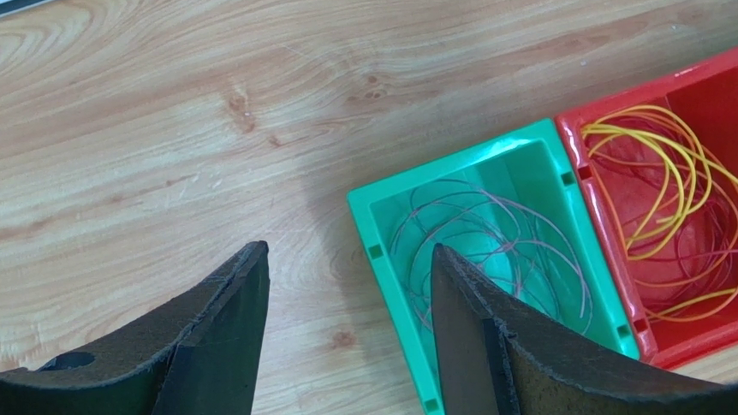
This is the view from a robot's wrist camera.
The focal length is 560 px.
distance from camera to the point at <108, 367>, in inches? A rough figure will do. 3in
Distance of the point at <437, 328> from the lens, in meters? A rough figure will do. 0.14m
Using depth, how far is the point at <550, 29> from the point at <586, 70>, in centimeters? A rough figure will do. 4cm
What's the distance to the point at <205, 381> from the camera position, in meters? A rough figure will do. 0.08m
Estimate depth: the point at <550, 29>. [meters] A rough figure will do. 0.38m
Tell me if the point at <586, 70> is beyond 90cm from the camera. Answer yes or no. no
